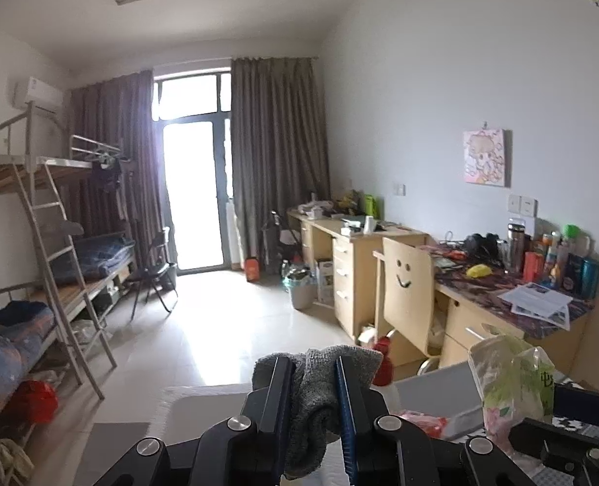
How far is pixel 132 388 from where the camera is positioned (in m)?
1.468

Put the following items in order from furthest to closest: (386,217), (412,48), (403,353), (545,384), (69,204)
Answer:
(69,204) → (386,217) → (412,48) → (403,353) → (545,384)

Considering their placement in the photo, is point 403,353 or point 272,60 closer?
point 403,353

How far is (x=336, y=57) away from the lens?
9.779 ft

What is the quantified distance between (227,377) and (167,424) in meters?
1.582

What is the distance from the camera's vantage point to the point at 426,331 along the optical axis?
1.048 metres

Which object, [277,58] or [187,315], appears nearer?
[187,315]

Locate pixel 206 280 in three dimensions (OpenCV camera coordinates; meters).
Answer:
(-1.096, 0.414, 3.396)

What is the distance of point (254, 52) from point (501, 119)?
3.138m

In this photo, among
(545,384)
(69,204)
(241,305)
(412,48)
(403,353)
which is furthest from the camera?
(69,204)

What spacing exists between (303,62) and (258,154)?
4.575ft

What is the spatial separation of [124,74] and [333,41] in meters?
2.532

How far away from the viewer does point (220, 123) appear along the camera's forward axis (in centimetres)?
346.0

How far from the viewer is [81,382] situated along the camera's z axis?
143.8 centimetres

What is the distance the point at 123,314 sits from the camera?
2500 millimetres

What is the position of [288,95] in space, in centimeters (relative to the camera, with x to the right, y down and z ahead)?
(-14.7, -184.8, 343.2)

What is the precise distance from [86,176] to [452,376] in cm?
320.8

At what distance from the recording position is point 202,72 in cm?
322.4

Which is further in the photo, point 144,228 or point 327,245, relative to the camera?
point 144,228

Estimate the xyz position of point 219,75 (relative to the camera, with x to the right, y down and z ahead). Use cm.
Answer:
(-101.6, -216.6, 333.4)

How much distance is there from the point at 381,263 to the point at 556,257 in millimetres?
835

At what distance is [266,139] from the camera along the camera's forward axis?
11.377ft

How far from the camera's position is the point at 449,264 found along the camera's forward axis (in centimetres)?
115.9
